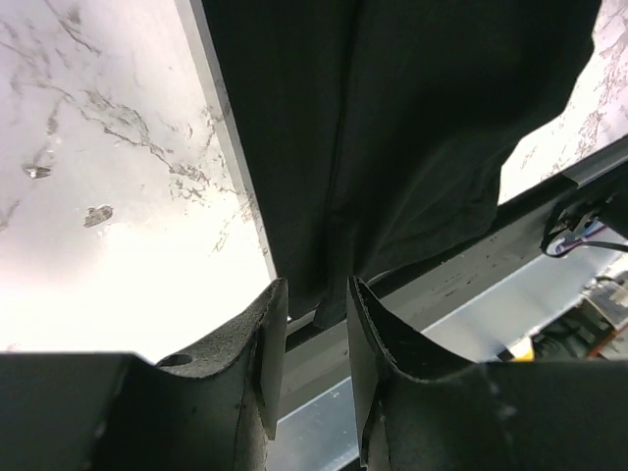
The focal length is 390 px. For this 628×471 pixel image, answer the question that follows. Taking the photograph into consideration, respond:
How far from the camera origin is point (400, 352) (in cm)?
7.9

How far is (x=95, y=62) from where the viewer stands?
106 millimetres

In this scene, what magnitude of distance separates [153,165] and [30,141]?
3.5 centimetres

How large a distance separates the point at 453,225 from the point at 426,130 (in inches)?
3.70

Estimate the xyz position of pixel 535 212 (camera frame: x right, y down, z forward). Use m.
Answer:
(0.204, -0.023, 0.361)

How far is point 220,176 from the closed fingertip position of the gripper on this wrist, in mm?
57

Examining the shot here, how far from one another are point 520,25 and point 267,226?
142 mm

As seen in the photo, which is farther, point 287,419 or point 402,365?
point 287,419

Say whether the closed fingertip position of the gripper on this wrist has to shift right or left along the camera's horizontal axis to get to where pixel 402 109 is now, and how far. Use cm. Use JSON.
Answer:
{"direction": "right", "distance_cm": 3.9}

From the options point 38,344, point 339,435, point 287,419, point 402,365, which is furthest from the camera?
point 339,435

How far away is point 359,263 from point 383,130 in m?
0.069

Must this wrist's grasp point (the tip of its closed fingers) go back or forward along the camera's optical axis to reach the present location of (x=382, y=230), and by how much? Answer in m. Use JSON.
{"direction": "forward", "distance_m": 0.045}

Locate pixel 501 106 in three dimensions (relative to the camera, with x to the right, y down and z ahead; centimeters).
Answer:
(8.2, -5.9, 17.2)

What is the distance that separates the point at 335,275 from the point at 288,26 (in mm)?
124

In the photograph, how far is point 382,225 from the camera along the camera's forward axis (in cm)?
19.3

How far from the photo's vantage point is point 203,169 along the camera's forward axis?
147 mm

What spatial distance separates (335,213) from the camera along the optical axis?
7.71 inches

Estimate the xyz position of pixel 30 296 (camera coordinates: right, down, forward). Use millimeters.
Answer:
(-110, 23, 144)

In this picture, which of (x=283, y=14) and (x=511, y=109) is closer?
(x=283, y=14)

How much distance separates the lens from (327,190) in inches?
7.32

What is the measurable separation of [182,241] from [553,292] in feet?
2.287

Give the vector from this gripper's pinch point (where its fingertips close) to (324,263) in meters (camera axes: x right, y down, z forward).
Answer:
(0.004, -0.004, 0.068)

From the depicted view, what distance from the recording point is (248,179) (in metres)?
0.161

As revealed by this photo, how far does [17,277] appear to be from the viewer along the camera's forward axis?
5.36 inches

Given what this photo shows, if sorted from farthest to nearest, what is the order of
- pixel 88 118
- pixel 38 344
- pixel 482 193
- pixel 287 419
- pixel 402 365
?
pixel 287 419 > pixel 482 193 > pixel 38 344 > pixel 88 118 > pixel 402 365

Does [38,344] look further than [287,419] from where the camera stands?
No

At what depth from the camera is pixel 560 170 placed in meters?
0.335
